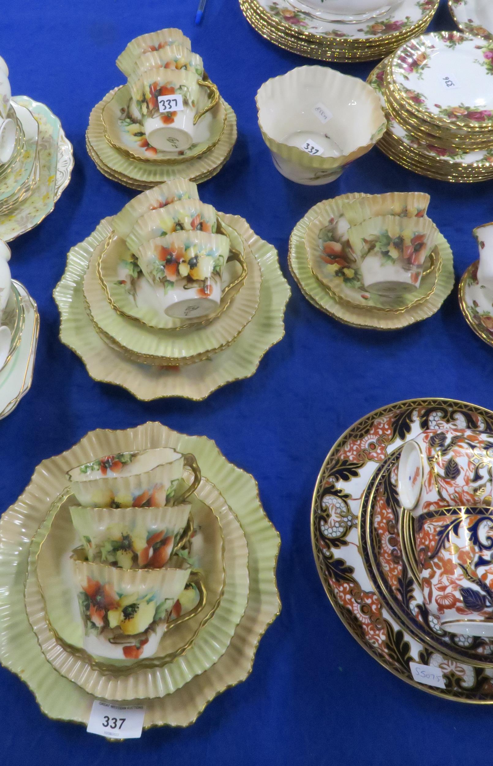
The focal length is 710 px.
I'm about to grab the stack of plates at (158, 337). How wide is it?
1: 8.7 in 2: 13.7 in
1
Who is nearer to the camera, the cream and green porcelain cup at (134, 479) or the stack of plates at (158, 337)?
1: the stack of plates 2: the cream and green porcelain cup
2
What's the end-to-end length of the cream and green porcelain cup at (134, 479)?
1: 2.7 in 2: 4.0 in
2
